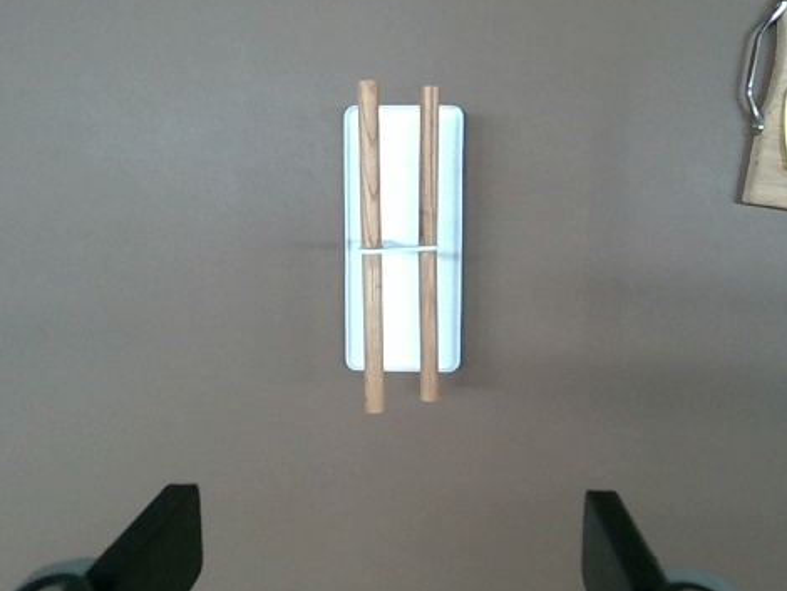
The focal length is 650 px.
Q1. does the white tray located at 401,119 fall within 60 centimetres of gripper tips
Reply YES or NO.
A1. YES.

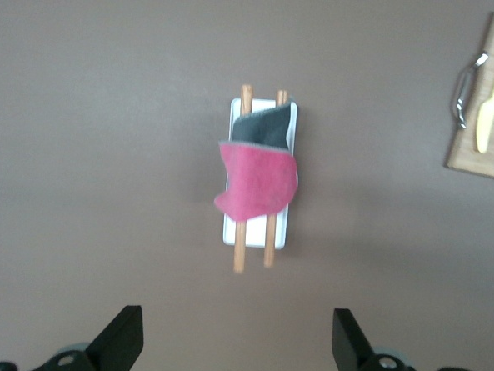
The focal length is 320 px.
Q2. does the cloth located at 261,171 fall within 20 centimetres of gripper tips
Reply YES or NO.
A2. NO.

